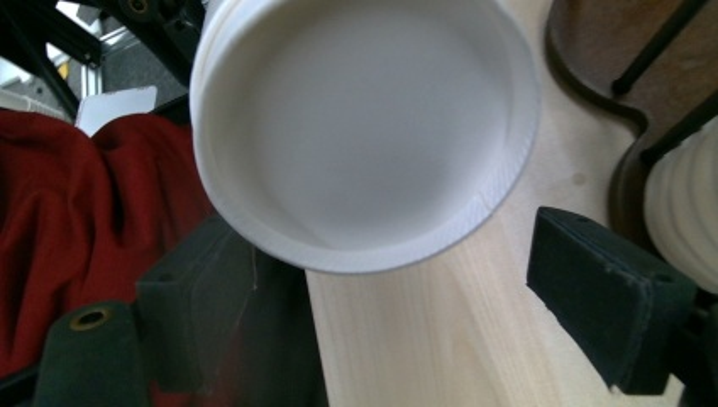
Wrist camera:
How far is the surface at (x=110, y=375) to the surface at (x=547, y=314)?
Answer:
179 mm.
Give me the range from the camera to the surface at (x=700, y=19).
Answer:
178 mm.
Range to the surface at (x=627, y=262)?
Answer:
69 mm.
